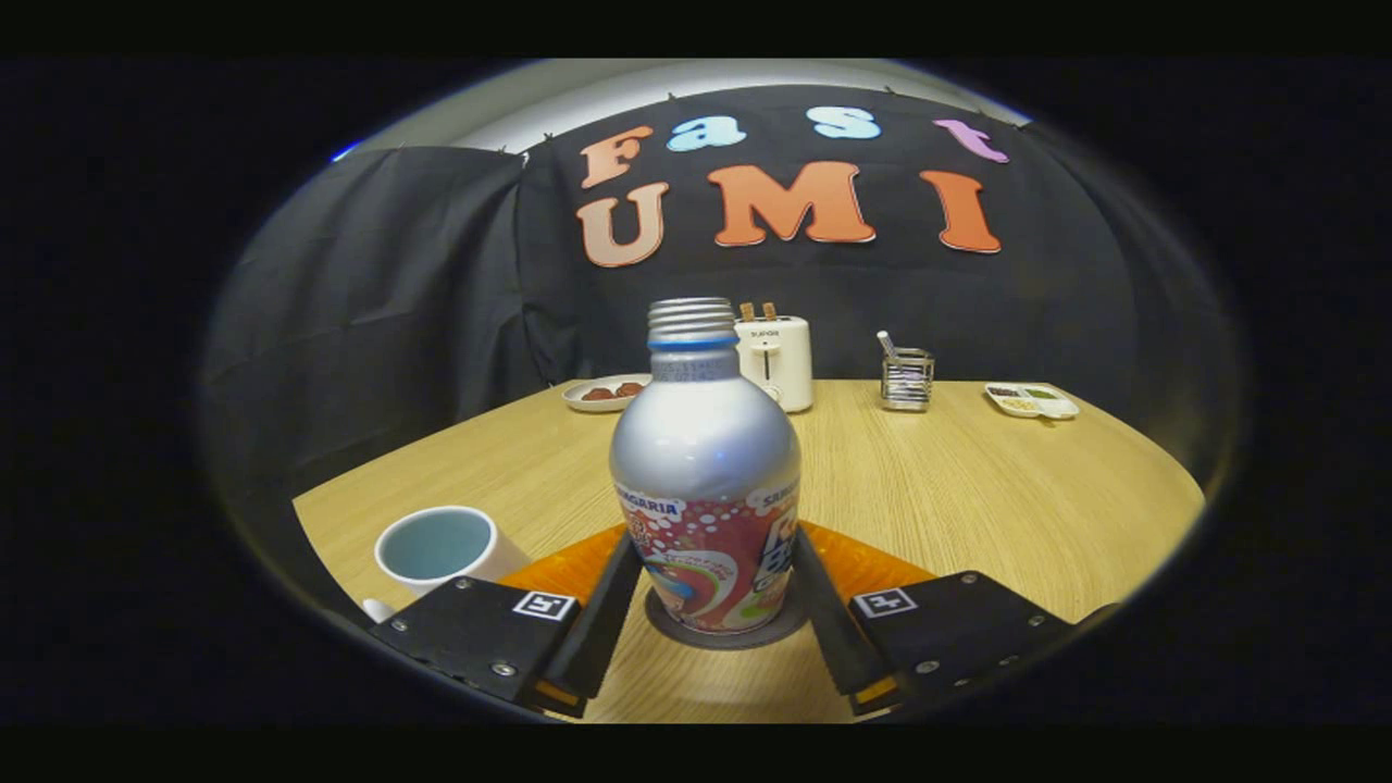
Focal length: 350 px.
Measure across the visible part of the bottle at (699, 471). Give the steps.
Physical span ≈ 6.3 cm
Endpoints: (611, 471), (799, 471)
Span in pixels = 799 - 611 = 188 px
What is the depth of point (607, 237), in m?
0.961
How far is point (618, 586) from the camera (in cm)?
10.3
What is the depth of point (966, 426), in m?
0.405
